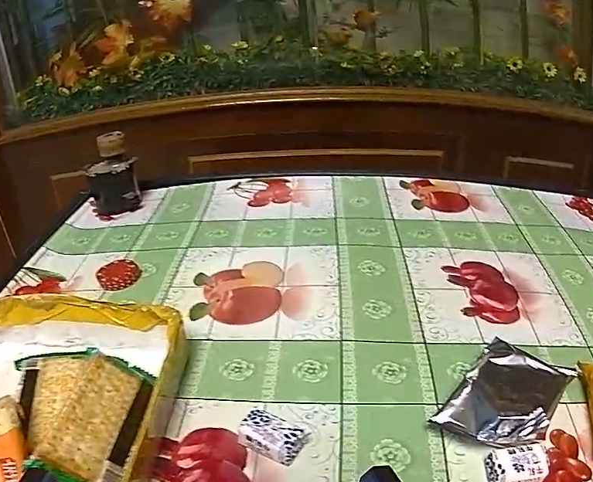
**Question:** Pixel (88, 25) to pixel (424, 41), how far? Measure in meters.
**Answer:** 0.889 m

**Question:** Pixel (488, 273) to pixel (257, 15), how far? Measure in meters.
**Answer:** 1.008 m

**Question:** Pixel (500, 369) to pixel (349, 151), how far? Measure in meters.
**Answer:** 1.028 m

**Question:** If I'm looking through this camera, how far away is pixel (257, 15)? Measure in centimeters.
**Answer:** 116.0 cm

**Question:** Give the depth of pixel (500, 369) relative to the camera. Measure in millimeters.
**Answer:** 268 mm

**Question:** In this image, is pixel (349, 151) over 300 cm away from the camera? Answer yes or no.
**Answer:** No

